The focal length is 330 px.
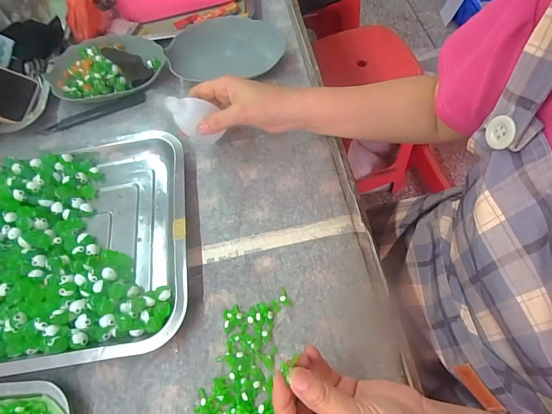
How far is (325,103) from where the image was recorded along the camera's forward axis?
1.221ft

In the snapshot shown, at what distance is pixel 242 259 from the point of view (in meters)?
0.36

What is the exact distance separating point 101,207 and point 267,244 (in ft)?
0.70

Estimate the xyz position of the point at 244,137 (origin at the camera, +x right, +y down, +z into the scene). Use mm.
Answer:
(-41, -91, 435)

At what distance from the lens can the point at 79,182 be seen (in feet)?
1.34

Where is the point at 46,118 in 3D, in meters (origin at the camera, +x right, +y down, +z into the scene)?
(-0.322, -0.124, 0.465)

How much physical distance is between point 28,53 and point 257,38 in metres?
0.34

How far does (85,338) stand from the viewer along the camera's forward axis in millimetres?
319

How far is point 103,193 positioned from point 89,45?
0.24m

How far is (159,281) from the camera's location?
36.0 cm

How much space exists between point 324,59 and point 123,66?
0.54 meters

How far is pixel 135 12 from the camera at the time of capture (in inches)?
21.04

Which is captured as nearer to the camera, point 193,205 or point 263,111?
point 263,111

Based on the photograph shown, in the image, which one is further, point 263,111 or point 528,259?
point 263,111

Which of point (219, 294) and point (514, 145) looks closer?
point (514, 145)

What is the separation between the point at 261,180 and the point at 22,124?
1.115 feet

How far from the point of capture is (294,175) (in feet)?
1.32

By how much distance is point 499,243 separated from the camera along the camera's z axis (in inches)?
9.96

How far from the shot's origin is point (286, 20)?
0.53 m

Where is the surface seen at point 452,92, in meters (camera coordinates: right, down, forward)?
(0.162, -0.105, 0.306)

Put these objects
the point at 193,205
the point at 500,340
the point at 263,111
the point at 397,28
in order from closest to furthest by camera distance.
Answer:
the point at 500,340
the point at 263,111
the point at 193,205
the point at 397,28

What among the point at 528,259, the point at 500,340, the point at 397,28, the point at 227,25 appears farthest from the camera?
the point at 397,28

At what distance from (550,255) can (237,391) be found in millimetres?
271
